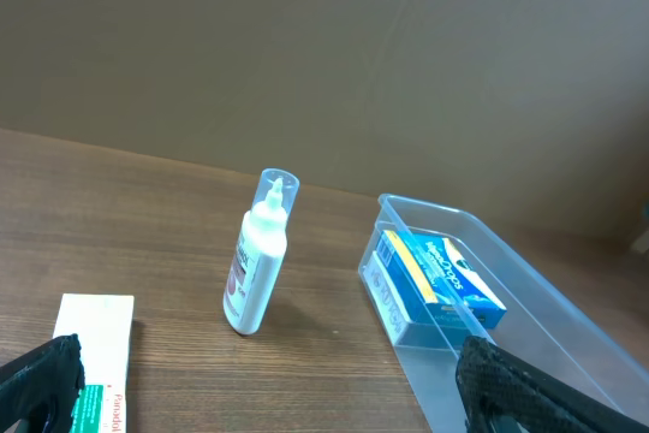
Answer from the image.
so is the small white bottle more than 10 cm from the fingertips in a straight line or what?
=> Yes
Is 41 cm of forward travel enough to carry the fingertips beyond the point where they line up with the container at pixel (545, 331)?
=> Yes
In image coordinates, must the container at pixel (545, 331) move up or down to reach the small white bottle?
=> up
